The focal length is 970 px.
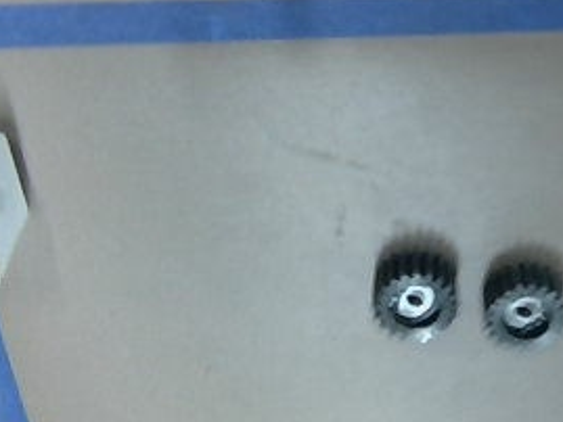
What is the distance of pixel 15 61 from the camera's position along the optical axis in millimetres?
226

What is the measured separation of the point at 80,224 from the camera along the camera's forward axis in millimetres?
247

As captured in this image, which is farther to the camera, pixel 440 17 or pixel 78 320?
pixel 78 320

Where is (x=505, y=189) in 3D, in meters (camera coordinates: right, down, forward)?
(0.054, -0.005, 0.230)

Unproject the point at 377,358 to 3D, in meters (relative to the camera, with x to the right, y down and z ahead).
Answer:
(0.026, 0.040, 0.262)

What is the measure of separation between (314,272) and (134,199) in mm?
48

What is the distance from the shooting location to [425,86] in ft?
0.717

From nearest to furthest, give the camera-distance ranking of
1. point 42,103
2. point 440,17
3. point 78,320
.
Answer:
point 440,17 → point 42,103 → point 78,320

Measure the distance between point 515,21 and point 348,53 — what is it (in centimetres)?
3.8

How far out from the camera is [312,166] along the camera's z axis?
232 mm

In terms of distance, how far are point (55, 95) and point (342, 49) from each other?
2.59 inches

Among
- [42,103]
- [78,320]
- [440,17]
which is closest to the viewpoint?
[440,17]

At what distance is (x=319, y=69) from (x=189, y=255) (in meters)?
0.061

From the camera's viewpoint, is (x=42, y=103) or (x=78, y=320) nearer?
(x=42, y=103)

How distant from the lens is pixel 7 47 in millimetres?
224

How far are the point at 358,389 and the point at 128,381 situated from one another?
2.44 inches

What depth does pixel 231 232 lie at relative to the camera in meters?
0.245

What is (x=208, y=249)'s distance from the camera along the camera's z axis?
0.813 ft

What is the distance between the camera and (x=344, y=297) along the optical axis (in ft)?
0.827

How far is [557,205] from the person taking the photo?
231mm

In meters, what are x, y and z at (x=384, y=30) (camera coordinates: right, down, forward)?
(0.022, -0.040, 0.212)

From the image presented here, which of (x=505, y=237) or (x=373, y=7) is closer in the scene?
(x=373, y=7)

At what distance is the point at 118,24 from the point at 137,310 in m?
0.078
